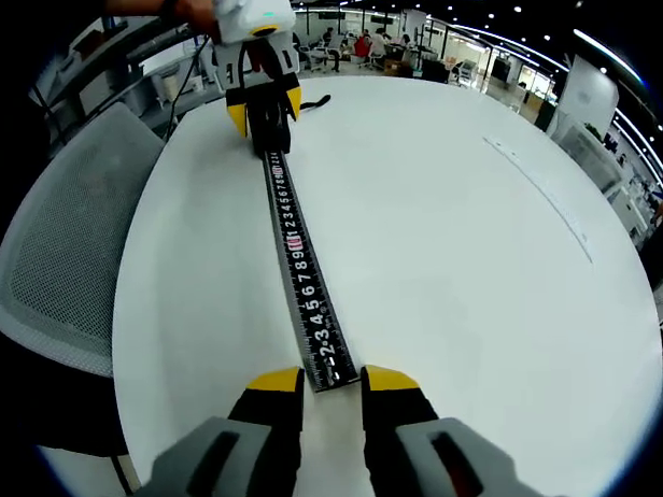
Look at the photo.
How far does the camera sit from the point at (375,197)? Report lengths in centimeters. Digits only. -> 20.9
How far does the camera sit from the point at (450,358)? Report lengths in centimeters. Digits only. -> 12.3
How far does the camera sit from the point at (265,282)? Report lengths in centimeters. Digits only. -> 15.9
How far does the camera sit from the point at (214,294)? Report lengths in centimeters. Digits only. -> 15.3
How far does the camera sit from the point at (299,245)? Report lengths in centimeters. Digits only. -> 16.5
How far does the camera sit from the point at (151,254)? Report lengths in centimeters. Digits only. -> 17.6
